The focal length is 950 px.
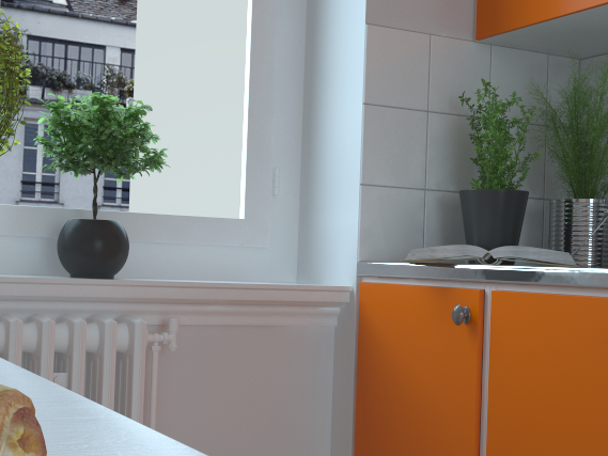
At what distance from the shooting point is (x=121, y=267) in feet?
6.55

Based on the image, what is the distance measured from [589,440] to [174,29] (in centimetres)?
130

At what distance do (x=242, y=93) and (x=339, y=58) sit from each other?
0.82ft

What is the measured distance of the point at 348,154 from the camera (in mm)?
2261

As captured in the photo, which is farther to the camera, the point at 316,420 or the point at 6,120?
the point at 316,420

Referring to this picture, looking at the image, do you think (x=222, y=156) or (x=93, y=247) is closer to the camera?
(x=93, y=247)

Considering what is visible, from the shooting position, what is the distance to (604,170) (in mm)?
2331

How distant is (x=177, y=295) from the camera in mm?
2000

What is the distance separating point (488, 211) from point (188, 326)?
27.9 inches

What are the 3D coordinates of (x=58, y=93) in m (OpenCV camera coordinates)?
(-0.55, -0.31, 2.10)

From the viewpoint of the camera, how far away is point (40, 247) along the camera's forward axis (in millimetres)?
2087

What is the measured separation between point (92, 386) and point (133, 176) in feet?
1.58

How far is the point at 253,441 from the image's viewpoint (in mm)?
2156

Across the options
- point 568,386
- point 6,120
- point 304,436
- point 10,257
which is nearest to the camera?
point 568,386

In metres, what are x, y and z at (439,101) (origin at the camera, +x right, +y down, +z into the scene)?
(0.32, -0.30, 2.33)

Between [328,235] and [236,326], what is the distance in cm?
34

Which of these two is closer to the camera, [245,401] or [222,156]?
[245,401]

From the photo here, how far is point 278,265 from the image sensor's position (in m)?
2.41

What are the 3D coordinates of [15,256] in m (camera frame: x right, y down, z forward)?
(-0.64, 0.06, 2.06)

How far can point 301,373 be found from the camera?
2.22 meters

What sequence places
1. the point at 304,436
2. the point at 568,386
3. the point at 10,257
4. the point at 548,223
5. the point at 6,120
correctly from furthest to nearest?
1. the point at 548,223
2. the point at 304,436
3. the point at 10,257
4. the point at 6,120
5. the point at 568,386

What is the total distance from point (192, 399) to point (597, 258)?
3.23ft

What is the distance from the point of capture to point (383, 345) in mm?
2106
